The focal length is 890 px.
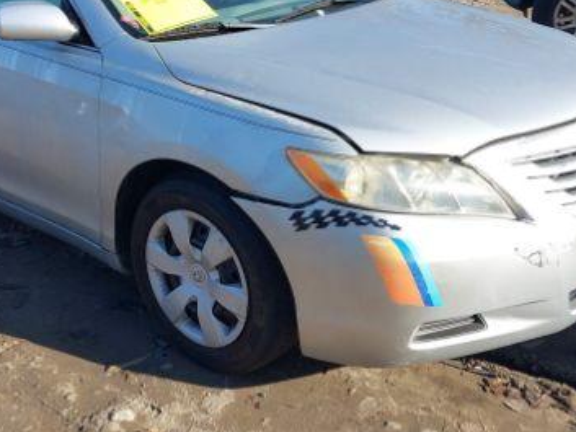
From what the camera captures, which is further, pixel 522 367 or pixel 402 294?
pixel 522 367

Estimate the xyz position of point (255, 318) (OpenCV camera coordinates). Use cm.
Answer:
(-11, 34, 295)

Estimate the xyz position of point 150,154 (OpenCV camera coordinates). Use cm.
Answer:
(-47, -21, 304)

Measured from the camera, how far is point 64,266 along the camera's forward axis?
406cm

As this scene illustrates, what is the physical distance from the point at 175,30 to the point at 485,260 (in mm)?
1444

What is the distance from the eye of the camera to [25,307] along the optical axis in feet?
12.2

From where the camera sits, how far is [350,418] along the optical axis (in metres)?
3.05

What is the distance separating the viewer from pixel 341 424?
3.02 m

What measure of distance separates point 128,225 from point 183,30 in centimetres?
78

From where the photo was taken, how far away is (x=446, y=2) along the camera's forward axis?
4.15 meters

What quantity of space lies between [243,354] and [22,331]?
3.38 ft

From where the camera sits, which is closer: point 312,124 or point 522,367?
point 312,124

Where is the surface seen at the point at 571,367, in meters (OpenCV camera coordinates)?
(1.01, 0.54, 3.34)

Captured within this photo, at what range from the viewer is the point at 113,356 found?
11.1 ft

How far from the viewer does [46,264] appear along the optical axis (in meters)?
4.07

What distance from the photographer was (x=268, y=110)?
2830 millimetres

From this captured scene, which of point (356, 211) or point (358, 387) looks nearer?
point (356, 211)

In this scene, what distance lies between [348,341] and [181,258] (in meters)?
0.69

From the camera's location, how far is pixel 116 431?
9.73ft

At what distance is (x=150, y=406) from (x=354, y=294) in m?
0.87

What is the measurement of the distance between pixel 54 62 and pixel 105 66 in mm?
292
